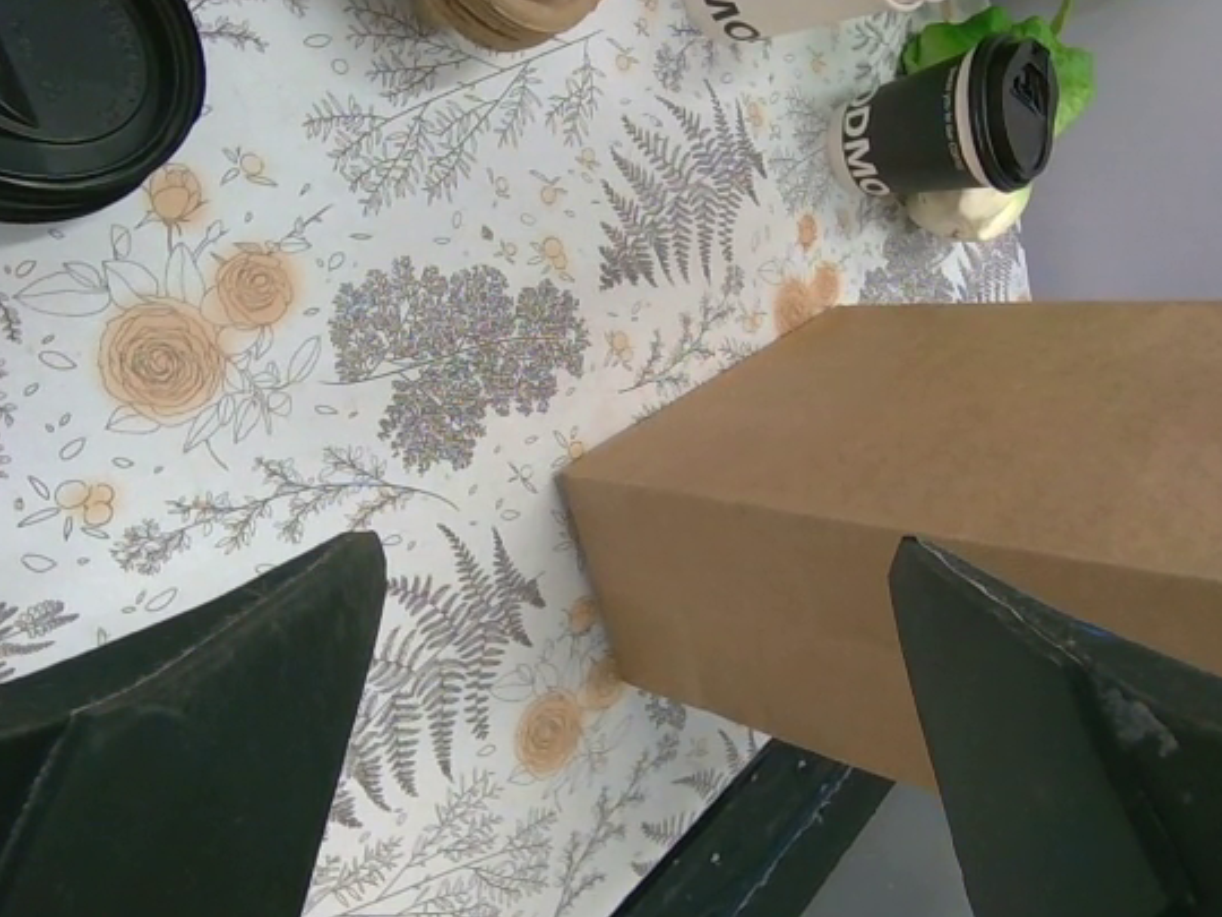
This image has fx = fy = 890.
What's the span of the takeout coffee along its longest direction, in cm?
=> 13.0
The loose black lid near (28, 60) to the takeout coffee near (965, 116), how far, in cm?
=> 44.2
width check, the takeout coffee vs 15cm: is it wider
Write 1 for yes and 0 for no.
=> 0
